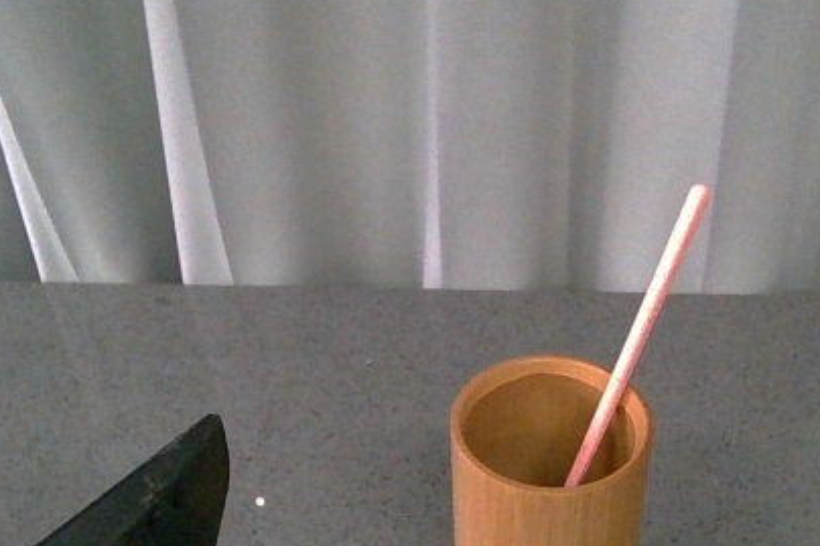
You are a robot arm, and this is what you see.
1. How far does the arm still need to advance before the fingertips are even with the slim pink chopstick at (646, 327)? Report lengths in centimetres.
18.8 centimetres.
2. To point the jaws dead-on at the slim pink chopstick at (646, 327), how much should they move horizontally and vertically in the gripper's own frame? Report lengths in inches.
Right 2.3 inches and down 4.5 inches.
